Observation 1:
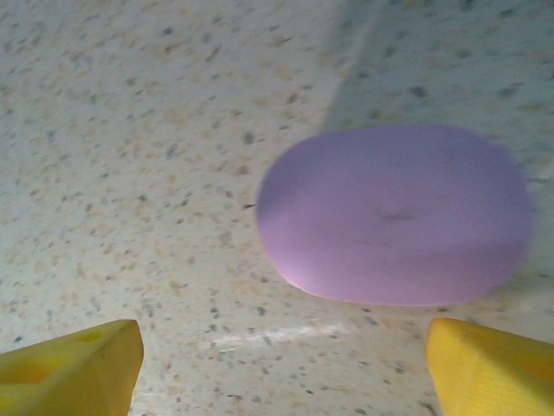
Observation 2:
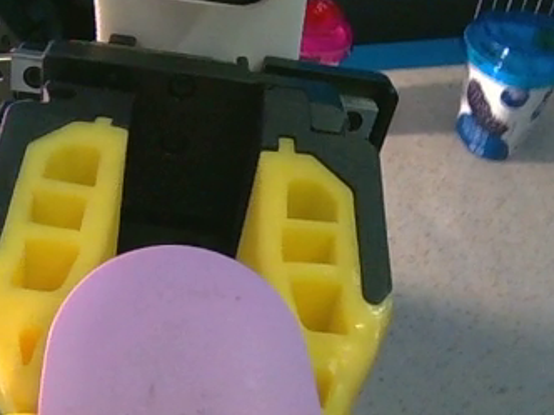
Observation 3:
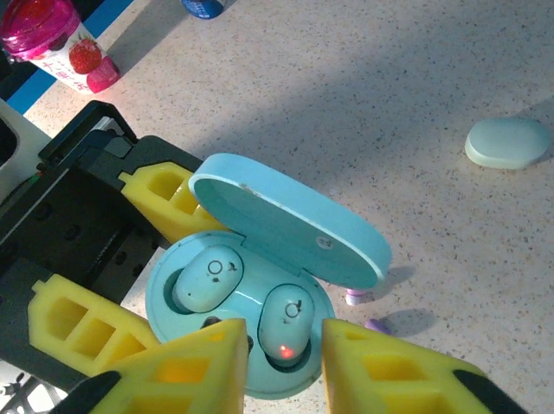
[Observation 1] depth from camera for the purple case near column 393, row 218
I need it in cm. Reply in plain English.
From where the picture was taken, the purple case near column 393, row 218 is about 6.4 cm away.

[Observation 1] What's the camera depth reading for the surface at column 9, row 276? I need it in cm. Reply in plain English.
The distance from the camera to the surface at column 9, row 276 is 15.1 cm.

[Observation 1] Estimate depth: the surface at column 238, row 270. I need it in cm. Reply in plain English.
The distance between the camera and the surface at column 238, row 270 comes out to 11.4 cm.

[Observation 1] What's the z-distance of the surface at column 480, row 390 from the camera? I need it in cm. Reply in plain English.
The distance from the camera to the surface at column 480, row 390 is 7.0 cm.

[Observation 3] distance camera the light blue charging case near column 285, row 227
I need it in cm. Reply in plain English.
The depth at the light blue charging case near column 285, row 227 is 9.9 cm.

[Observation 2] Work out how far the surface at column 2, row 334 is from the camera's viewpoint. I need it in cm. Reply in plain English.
Measured from the camera, the surface at column 2, row 334 is 10.3 cm away.

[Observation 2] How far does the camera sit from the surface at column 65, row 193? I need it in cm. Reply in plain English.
The distance from the camera to the surface at column 65, row 193 is 12.1 cm.

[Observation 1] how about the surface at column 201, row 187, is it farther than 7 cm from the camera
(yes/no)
yes

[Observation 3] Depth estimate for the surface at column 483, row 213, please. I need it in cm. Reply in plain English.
The surface at column 483, row 213 lies at roughly 29.1 cm from the camera.

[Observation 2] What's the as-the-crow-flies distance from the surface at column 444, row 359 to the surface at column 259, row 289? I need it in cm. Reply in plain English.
A straight line from the surface at column 444, row 359 to the surface at column 259, row 289 would be 39.4 cm long.

